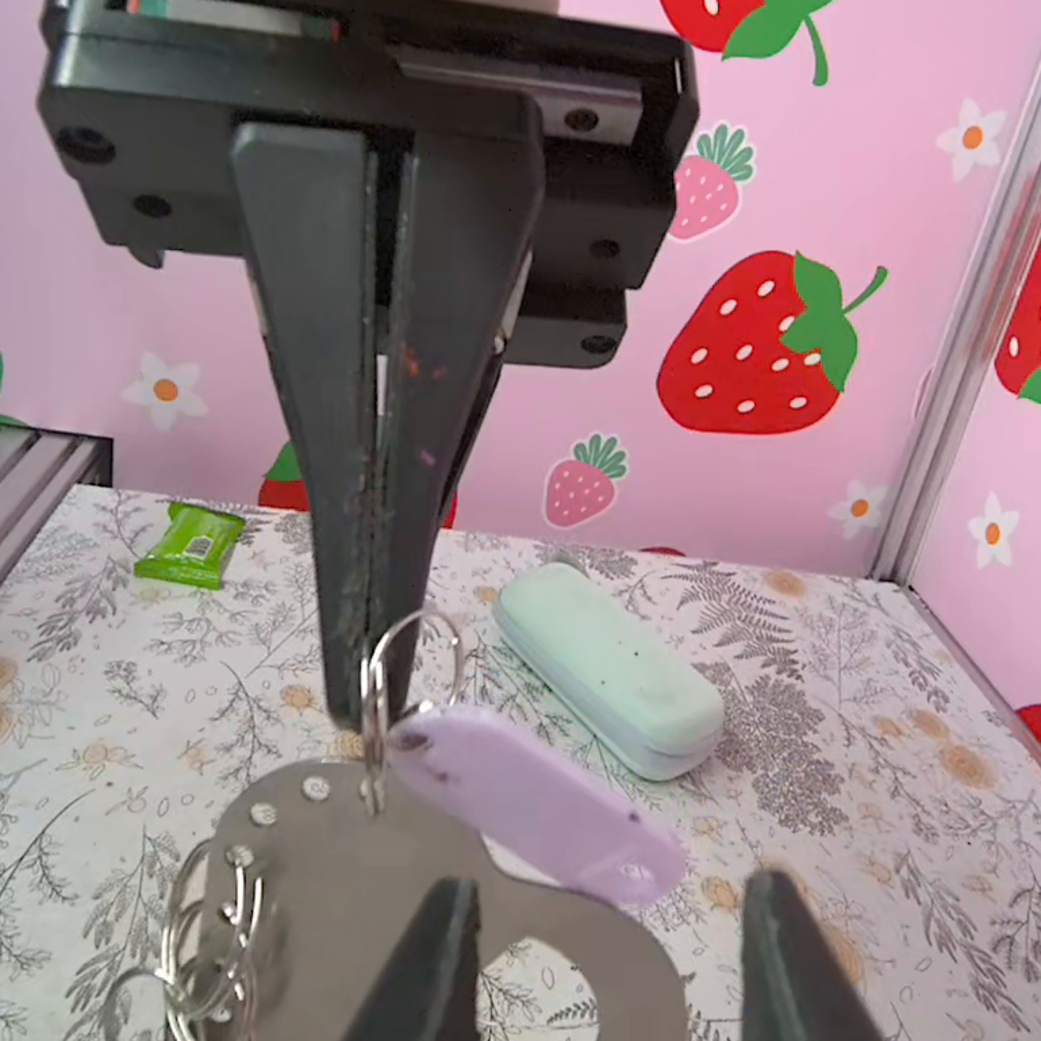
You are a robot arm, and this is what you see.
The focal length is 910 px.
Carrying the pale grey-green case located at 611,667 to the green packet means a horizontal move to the left in the frame.
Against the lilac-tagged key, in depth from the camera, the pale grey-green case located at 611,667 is farther.
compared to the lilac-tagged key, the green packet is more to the left in this shot.
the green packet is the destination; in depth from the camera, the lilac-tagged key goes farther
